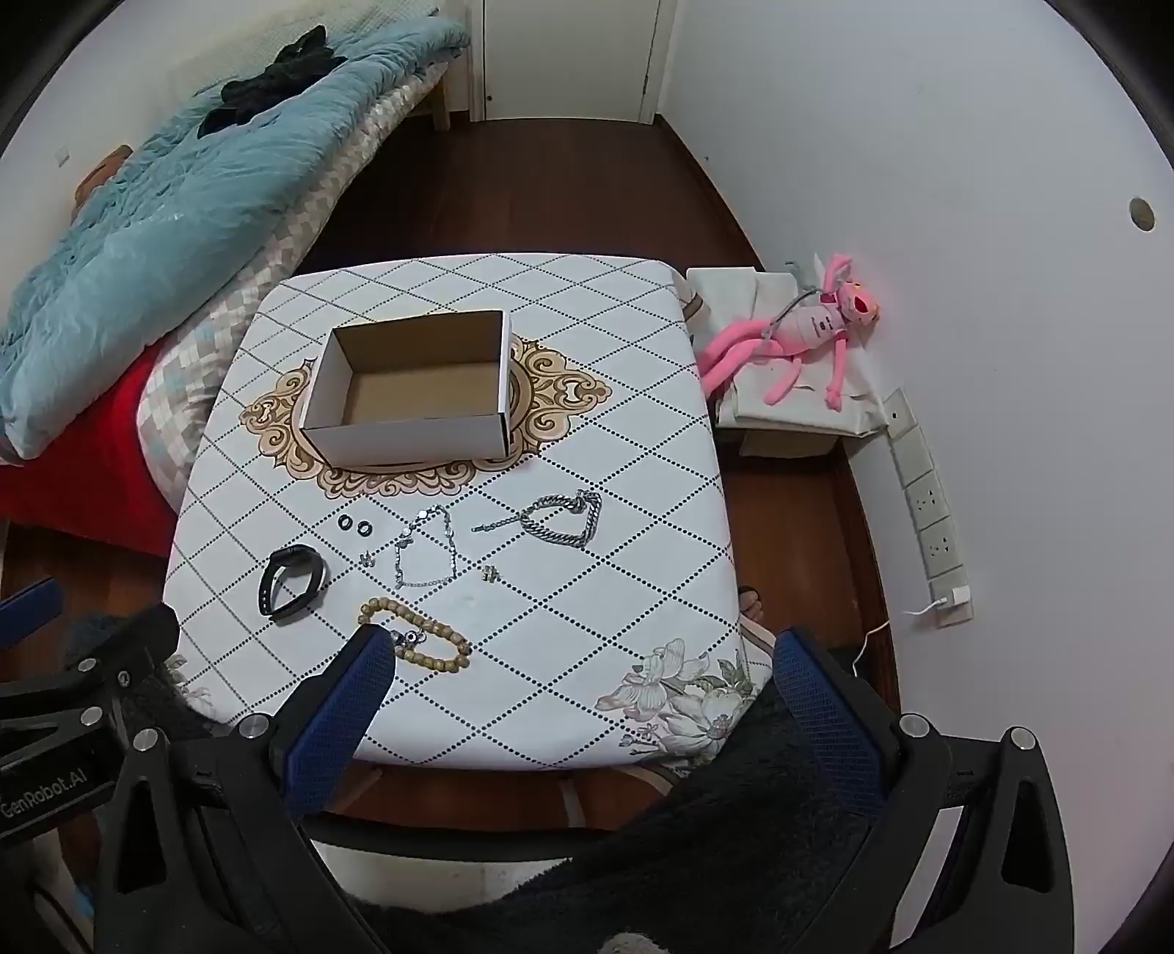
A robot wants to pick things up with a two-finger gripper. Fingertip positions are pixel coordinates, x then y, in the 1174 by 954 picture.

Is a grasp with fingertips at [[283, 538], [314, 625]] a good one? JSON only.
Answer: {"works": true}

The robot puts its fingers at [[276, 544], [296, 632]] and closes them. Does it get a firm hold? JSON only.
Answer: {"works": true}

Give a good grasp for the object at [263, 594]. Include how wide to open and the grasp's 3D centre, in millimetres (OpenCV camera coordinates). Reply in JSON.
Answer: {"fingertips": [[282, 545], [309, 619]], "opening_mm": 76, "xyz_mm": [-253, 73, 335]}

